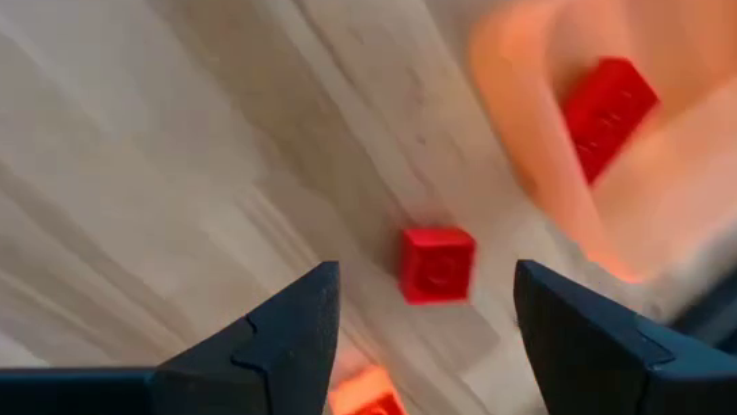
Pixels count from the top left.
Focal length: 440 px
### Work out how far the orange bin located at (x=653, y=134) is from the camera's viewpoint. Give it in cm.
Approximately 24.3 centimeters

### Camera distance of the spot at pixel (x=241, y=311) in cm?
Approximately 21.2 centimeters

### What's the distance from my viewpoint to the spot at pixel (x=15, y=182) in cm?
Approximately 17.0 centimeters

